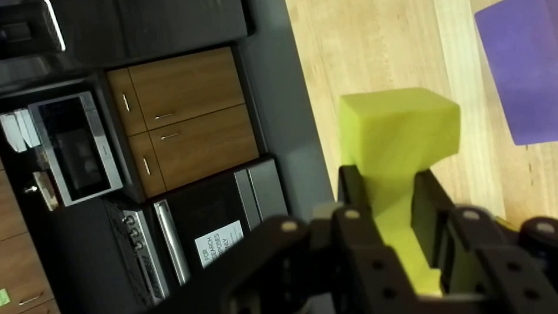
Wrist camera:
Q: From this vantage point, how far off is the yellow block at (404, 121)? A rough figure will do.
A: 15 centimetres.
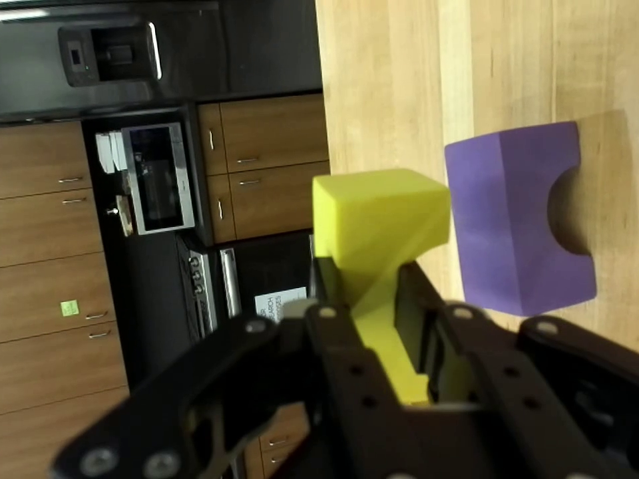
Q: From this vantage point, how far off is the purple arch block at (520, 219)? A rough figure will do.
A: 21 centimetres.
